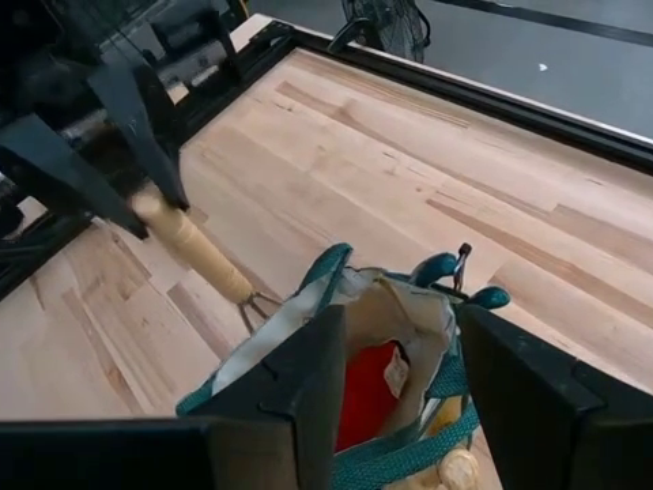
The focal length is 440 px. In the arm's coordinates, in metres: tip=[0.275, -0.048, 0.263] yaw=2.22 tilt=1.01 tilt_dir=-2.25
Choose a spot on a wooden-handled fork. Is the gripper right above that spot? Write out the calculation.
Wooden-handled fork: pixel (204, 255)
Going straight down, the gripper lands at: (514, 472)
Gap right in the image ≈ -0.125 m
Gap up in the image ≈ 0.081 m
Image right, in the arm's axes = (cos(yaw), sin(yaw)) = (cos(2.22), sin(2.22)) = (-0.605, 0.797)
Image up, in the arm's axes = (-sin(yaw), cos(yaw)) = (-0.797, -0.605)
Move = gap right × image right + gap up × image up = -0.125 × (-0.605, 0.797) + 0.081 × (-0.797, -0.605) = (0.011, -0.149) m
Goal = tip + move = (0.275, -0.048) + (0.011, -0.149) = (0.286, -0.197) m
Length of the move = √(0.011² + (-0.149)²) = 0.149 m
Lined up (within 0.02 m)? 0.149 ≥ 0.02, so no
